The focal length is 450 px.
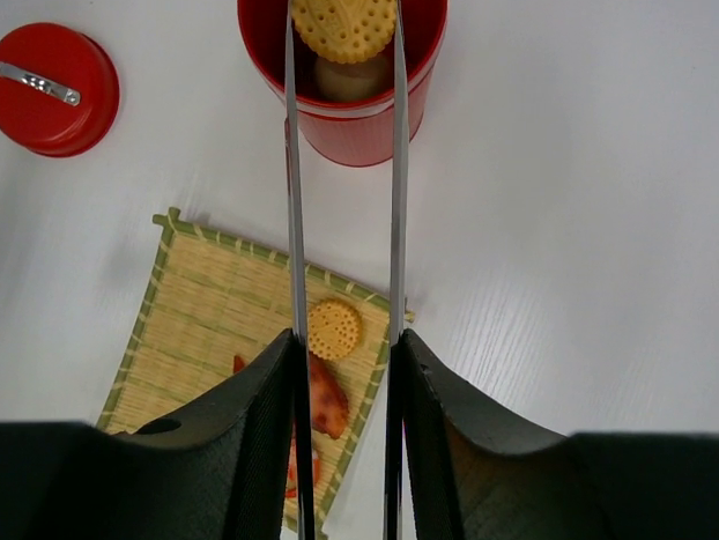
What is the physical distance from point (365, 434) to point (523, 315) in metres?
0.164

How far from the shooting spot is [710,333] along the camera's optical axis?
36.2 cm

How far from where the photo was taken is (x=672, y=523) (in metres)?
0.030

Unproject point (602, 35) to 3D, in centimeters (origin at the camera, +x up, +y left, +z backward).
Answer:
(18.9, -19.6, -36.2)

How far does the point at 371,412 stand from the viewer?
378 mm

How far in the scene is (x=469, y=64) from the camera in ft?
1.211

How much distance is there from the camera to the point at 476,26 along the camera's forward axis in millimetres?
368

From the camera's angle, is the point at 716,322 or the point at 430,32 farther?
the point at 716,322

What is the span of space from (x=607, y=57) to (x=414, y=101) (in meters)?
0.197

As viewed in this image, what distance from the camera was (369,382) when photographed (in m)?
0.371

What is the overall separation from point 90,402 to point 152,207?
18.2 centimetres

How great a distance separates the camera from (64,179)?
15.50 inches

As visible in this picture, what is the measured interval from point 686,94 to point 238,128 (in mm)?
365

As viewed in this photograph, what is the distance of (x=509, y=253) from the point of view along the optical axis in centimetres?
37.1

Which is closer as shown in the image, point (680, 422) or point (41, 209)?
point (680, 422)

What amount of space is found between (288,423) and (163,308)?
31.5cm

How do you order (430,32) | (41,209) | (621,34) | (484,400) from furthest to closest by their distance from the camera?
(41,209) > (621,34) > (430,32) > (484,400)

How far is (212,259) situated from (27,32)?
24.0cm

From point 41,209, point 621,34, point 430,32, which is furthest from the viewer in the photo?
point 41,209

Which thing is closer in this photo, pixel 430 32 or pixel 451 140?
pixel 430 32

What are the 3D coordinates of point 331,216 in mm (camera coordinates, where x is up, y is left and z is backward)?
(44, 24, -379)

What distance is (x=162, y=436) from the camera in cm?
6.5

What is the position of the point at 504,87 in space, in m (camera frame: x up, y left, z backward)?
(0.149, -0.118, -0.368)
